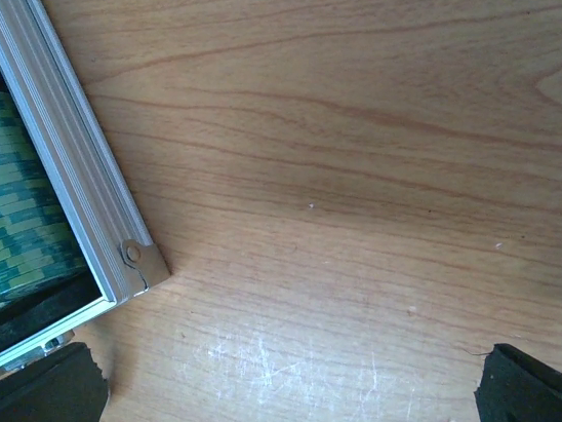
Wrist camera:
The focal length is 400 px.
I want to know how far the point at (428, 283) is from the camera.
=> Around 5.0 in
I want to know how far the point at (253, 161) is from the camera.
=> Around 5.6 in
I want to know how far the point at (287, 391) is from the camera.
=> Around 5.8 in
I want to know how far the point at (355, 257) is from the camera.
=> Around 5.3 in
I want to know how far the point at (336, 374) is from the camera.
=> Around 5.5 in
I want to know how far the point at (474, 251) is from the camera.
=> Around 4.8 in
